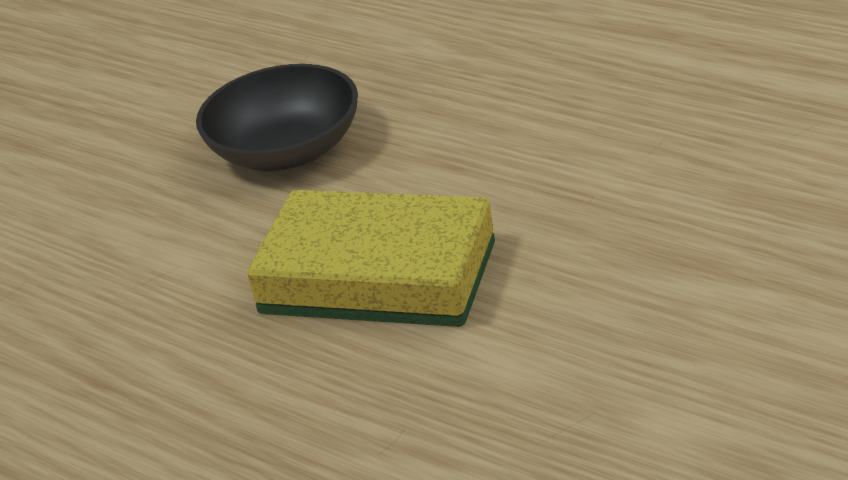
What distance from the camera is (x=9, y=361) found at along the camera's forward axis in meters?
0.727

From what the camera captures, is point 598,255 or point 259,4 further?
point 259,4

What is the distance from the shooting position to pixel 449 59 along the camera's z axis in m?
0.896

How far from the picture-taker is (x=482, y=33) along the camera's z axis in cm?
91.5

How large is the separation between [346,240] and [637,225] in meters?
0.144

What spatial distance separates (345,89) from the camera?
0.842m

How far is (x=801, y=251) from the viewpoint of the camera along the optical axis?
70.8 cm

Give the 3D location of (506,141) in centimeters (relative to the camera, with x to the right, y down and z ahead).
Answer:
(4.5, -5.4, 81.7)

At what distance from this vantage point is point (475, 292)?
0.714 metres

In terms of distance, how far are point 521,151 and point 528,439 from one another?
217 millimetres

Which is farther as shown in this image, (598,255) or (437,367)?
(598,255)

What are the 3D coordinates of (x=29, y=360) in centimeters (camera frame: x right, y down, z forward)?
(-19.0, 5.8, 72.5)

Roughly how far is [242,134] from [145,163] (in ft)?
0.188

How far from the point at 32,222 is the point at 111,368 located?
0.145 m

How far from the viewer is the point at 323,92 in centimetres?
85.7

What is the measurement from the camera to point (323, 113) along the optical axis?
0.854m

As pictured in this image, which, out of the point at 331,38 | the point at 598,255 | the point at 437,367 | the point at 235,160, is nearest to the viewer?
the point at 437,367
